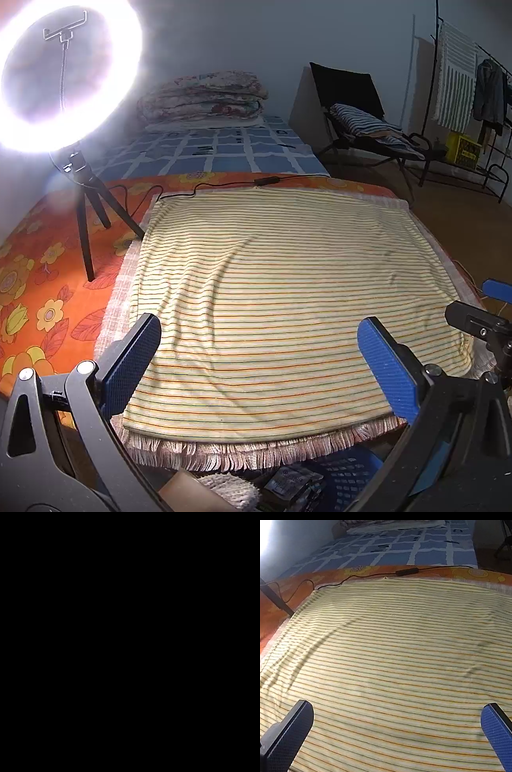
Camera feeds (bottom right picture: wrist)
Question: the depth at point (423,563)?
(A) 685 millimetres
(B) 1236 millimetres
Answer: A

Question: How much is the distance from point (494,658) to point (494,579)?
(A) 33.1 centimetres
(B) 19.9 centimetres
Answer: A

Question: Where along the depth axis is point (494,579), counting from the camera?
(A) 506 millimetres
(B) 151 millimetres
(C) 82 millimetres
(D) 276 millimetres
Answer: A

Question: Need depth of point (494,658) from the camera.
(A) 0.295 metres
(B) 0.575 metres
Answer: A

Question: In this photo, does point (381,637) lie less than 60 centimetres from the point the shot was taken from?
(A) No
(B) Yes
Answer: B

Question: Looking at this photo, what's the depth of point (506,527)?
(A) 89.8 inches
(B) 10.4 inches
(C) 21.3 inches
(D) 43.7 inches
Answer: D

